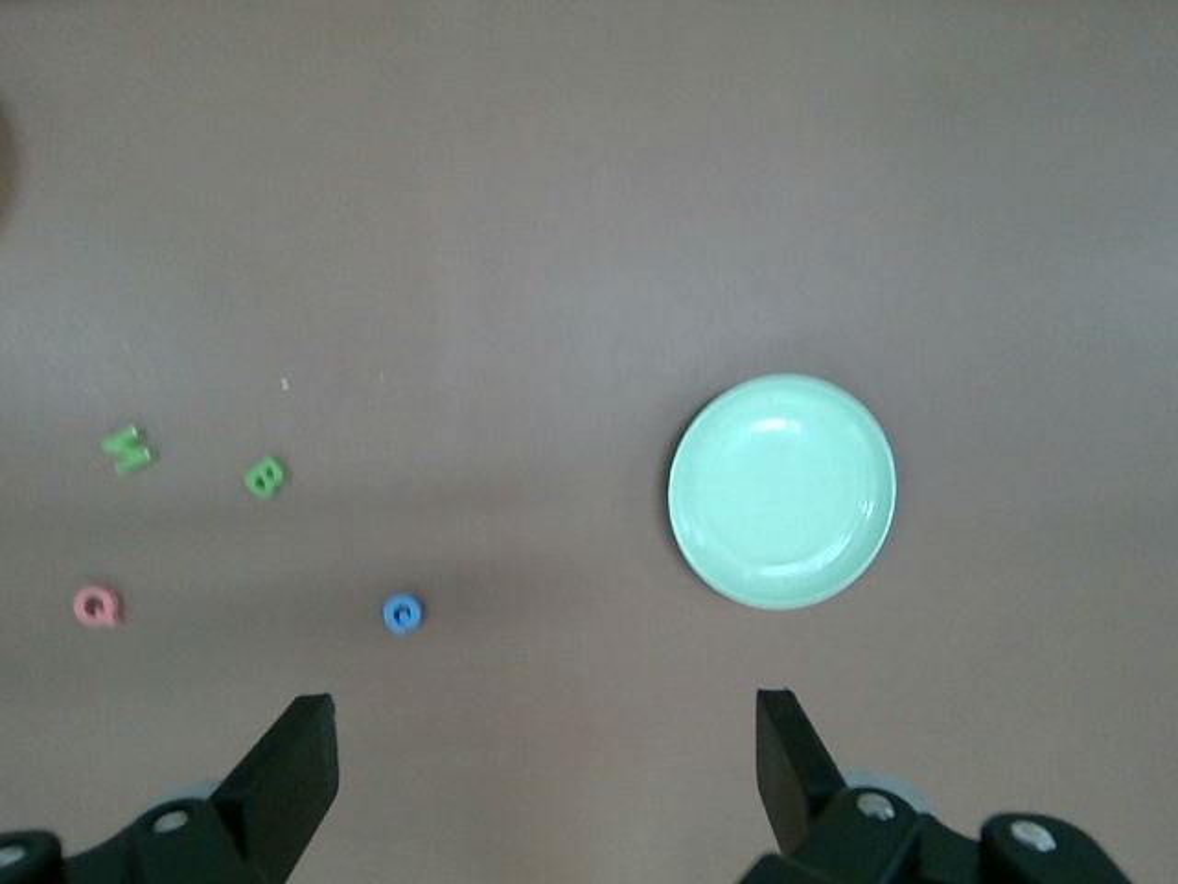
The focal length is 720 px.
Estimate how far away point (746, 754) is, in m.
0.645
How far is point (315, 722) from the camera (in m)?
0.137
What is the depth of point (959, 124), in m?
0.611
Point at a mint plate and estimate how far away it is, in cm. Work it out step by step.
Pixel: (781, 494)
Opposite edges: (782, 374), (782, 608)
Span in the image = 608 − 374 = 234 px
True span ≈ 20.1 cm
Depth = focal length × true span ÷ span in the image = 720 × 20.1 ÷ 234 = 61.8 cm
